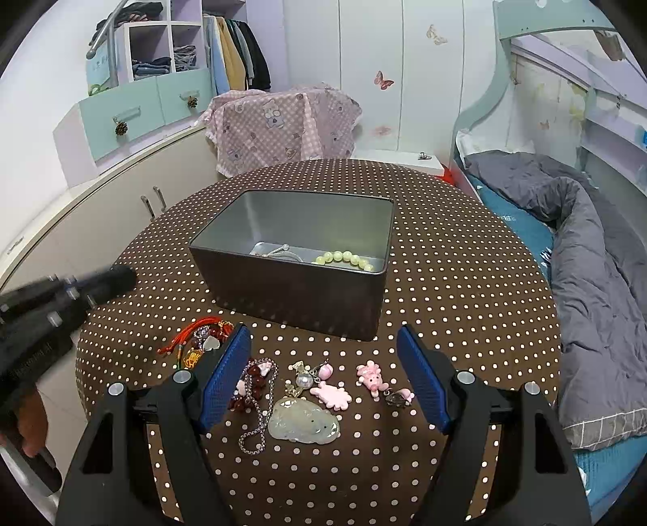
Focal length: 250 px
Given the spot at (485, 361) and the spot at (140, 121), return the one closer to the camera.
spot at (485, 361)
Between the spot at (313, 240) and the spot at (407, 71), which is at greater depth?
spot at (407, 71)
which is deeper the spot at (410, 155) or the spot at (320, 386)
spot at (410, 155)
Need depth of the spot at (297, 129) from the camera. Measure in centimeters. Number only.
87.9
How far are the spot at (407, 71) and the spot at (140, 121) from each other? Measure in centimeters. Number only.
144.1
